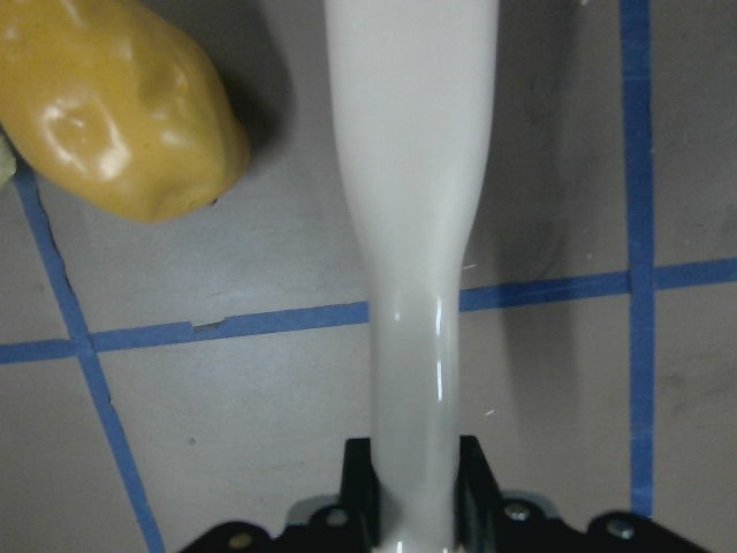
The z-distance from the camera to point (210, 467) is 0.26 m.
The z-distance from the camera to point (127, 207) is 0.18 m.
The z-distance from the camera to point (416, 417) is 0.13 m.
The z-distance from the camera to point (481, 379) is 0.23 m.
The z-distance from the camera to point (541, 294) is 0.22 m.
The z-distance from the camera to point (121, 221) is 0.22 m.
